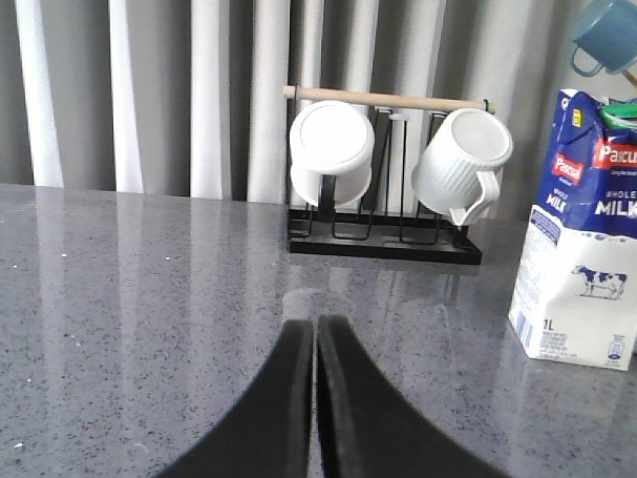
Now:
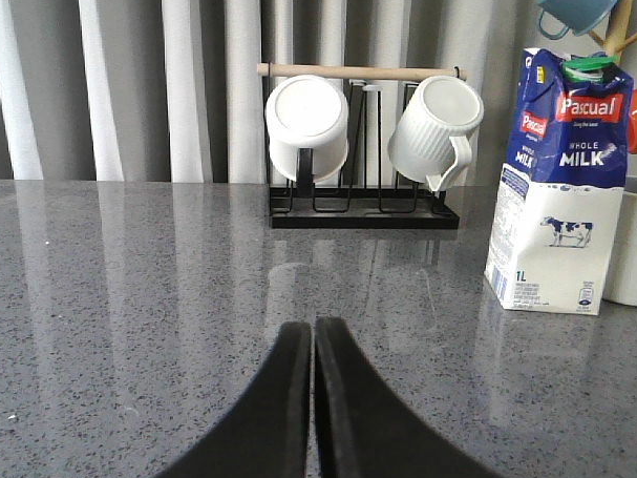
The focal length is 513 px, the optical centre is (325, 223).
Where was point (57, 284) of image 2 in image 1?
[71, 300]
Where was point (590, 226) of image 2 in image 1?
[624, 278]
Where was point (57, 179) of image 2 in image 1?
[77, 187]
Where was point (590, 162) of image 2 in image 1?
[627, 212]
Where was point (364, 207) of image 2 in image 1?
[384, 235]
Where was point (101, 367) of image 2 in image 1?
[111, 395]
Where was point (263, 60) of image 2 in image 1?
[290, 81]
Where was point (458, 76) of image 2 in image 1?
[487, 109]
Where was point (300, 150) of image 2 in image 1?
[323, 177]
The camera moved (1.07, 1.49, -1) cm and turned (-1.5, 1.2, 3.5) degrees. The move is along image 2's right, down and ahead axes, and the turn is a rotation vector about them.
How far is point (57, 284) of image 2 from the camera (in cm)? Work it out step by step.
In image 1: (71, 300)
Lens distortion: small
With the camera's turn undone = (71, 300) rotated by (1.5, -1.2, -3.5) degrees = (63, 303)
Disparity in y = 303 - 284 = 19 px
Pixels from centre = 303 - 223 = 80 px
Depth = (focal length × move down - pixels from centre × move ahead) / disparity = (513 × 1.49 - 80 × (-1)) / 19 = (764.37 - (-80)) / 19 = 844.37 / 19 = 44.4 cm
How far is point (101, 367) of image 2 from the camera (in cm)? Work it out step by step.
In image 1: (111, 395)
Lens distortion: small
With the camera's turn undone = (111, 395) rotated by (1.5, -1.2, -3.5) degrees = (111, 395)
Disparity in y = 395 - 367 = 28 px
Pixels from centre = 395 - 223 = 172 px
Depth = (focal length × move down - pixels from centre × move ahead) / disparity = (513 × 1.49 - 172 × (-1)) / 28 = (764.37 - (-172)) / 28 = 936.37 / 28 = 33.4 cm
